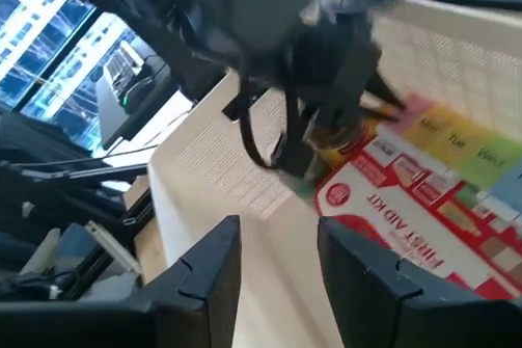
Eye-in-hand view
If the photo were rotated a quarter turn counterclockwise, would the white basket at 489,62 end up nearer the bottom or top?
Top

Where should a robot be, right or left of the white basket at 489,62, to push it away from the side edge of the picture it's nearest?
Right

